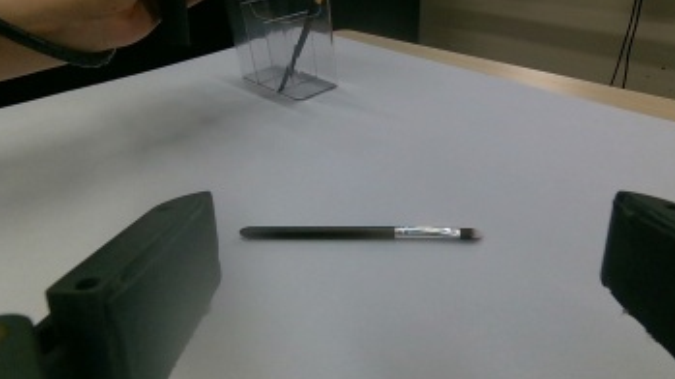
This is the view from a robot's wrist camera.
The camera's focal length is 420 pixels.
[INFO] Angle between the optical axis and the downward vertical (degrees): 56 degrees
